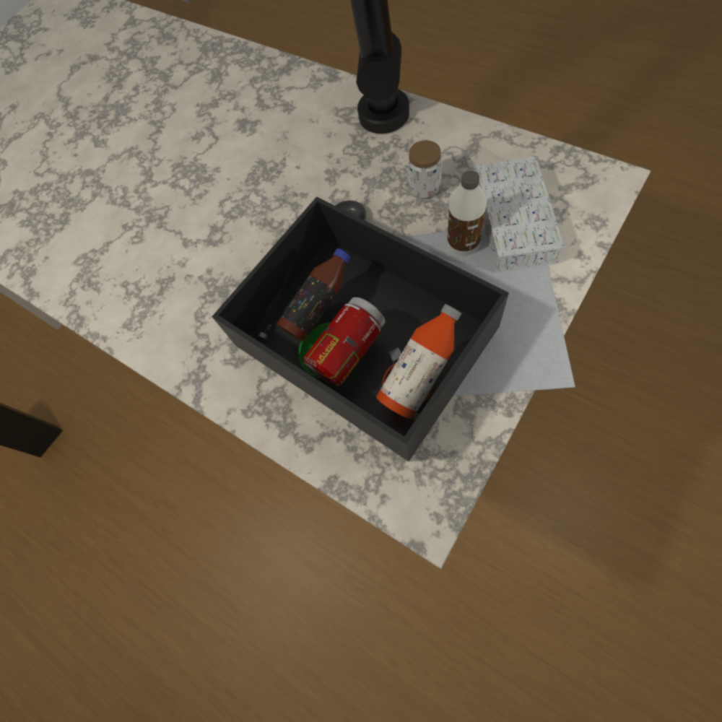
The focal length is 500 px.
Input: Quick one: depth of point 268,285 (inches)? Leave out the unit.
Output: 36.9
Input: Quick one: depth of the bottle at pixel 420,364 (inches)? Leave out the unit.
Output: 30.2
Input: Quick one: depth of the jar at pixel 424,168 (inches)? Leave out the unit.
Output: 38.4
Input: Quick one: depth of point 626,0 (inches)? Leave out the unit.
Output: 100.2
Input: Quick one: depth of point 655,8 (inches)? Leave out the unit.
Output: 98.3
